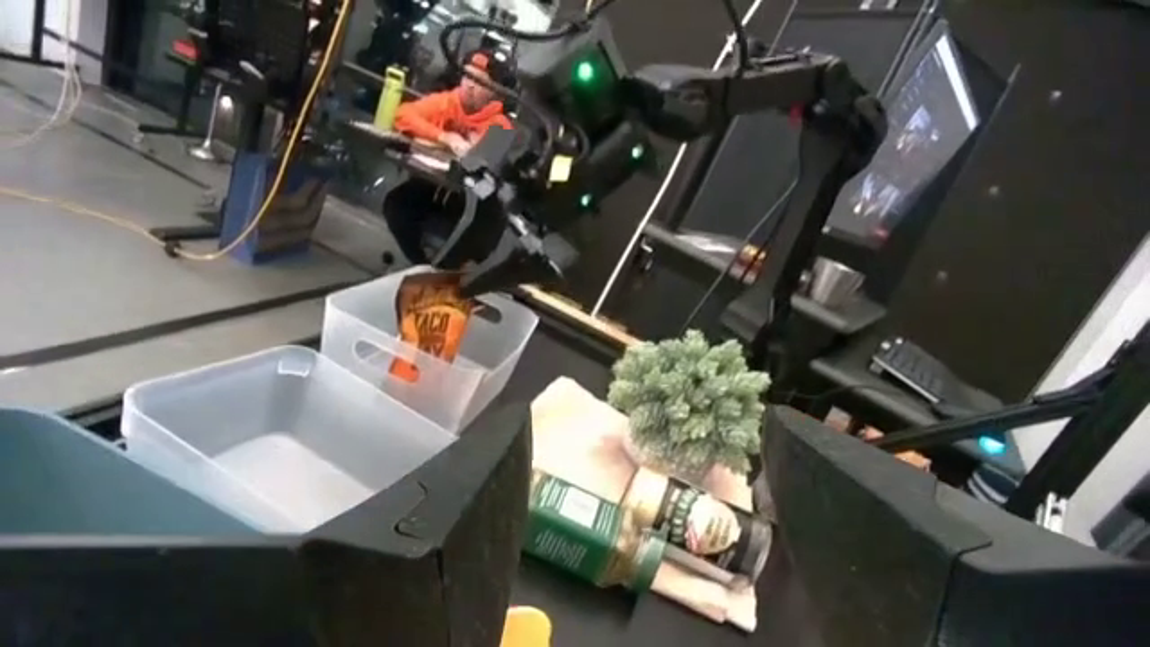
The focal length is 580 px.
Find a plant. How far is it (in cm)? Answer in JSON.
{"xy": [685, 392], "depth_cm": 50.9}
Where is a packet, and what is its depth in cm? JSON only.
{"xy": [433, 311], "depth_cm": 45.1}
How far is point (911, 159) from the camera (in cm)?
120.7
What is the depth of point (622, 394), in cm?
52.9
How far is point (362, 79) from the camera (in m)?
2.77
